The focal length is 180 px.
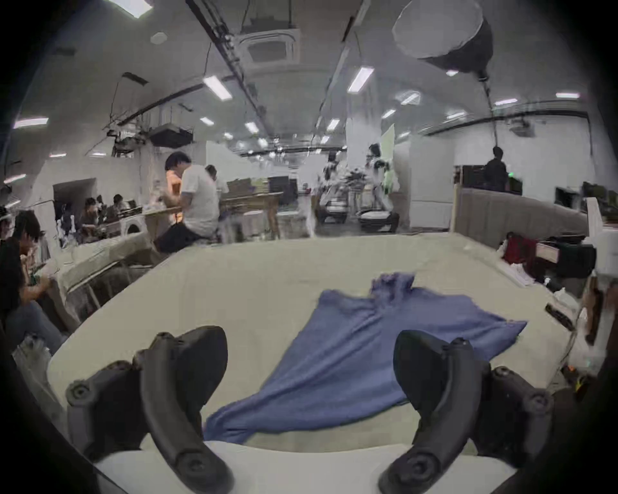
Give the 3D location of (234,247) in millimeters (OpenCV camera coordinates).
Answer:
(-439, 1, 1011)

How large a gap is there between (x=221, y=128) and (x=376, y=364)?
8.938 metres

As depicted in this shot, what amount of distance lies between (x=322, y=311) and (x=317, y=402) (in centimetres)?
24.8

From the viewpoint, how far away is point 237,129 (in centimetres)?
645.8

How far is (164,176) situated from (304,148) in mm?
6111

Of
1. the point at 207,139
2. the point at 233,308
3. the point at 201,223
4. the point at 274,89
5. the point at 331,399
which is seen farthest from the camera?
the point at 207,139

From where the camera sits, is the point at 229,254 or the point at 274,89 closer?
the point at 229,254

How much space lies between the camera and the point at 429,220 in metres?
2.962

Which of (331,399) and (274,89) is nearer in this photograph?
(331,399)

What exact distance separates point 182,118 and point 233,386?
8834 millimetres

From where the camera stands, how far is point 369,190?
11.163 ft

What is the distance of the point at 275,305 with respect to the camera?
1.602 feet

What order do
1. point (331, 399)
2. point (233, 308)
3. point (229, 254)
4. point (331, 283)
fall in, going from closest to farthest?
point (331, 399) → point (233, 308) → point (331, 283) → point (229, 254)

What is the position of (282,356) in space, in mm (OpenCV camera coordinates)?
(-54, 216, 319)

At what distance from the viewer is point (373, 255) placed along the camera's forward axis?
0.809 meters

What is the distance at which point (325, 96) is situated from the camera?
210.44 inches

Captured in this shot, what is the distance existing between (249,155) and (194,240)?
732.8 cm

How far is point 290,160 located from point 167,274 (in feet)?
25.924

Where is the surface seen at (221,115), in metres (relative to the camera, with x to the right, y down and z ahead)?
(-3.569, -5.400, 5.641)

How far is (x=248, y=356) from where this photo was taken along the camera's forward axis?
316mm

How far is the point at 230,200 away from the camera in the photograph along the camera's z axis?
5.601 feet

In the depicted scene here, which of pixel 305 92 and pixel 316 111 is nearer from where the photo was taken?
pixel 305 92

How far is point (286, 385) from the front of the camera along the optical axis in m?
0.241
